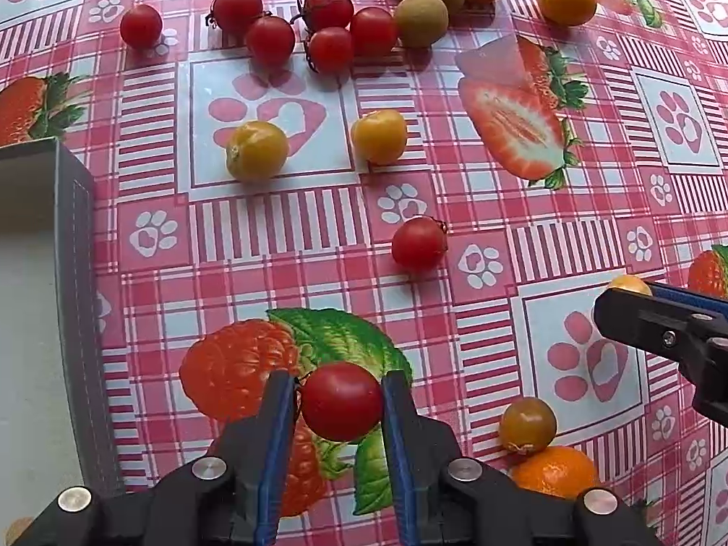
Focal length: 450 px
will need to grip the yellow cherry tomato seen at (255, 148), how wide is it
22 millimeters
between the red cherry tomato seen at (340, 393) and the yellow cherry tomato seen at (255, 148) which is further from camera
The more distant is the yellow cherry tomato.
